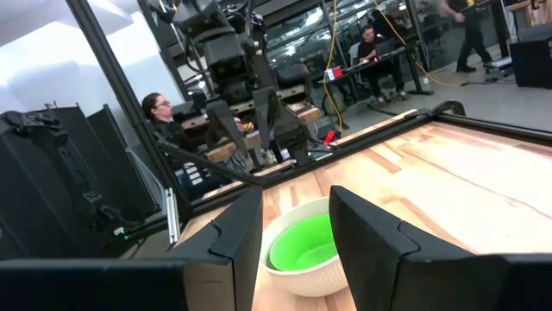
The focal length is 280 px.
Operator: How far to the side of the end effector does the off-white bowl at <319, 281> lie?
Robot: Right 3.4 centimeters.
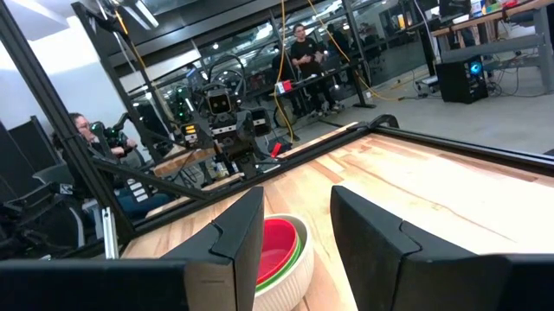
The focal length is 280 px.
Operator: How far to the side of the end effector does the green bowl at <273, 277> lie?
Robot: Left 1.3 centimeters.
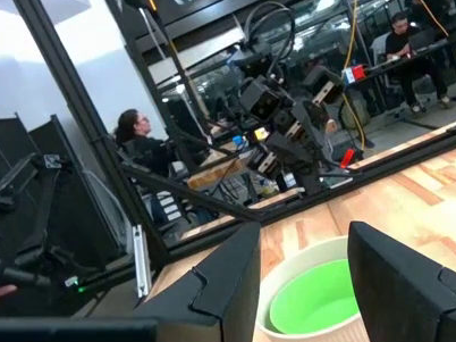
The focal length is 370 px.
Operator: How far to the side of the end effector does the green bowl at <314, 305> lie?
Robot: Right 3.0 centimeters.
